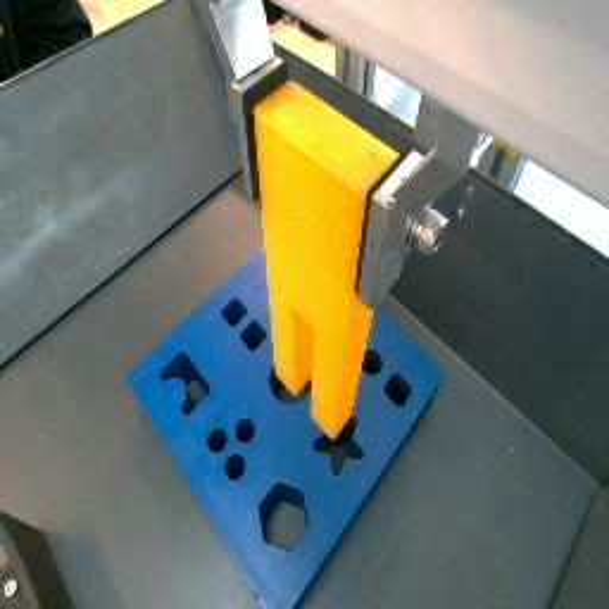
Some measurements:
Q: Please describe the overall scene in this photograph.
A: A gripper holds a yellow, two-pronged block above a blue board that has holes of several shapes. The board rests on a dark grey surface bordered by grey walls. Part of a bright background is visible beyond the walls.
Q: Which lies at the greater depth: pixel (234,588) or the block at pixel (310,286)?
A: Comparing pixel (234,588) with the block at pixel (310,286), the object at greater depth is pixel (234,588).
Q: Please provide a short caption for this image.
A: Gripper holding a yellow block over a blue board
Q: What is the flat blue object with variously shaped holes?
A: A shape-sorting board
Q: What depth does the camera see pixel (603,267) at?
A: The estimated depth of pixel (603,267) from the camera is 0.295 m.
Q: Is the distance from the camera to pixel (605,446) smaller than the distance from the camera to pixel (270,63)? (yes/no)
A: no
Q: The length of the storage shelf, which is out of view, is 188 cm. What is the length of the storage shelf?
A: The storage shelf is 188 cm long.
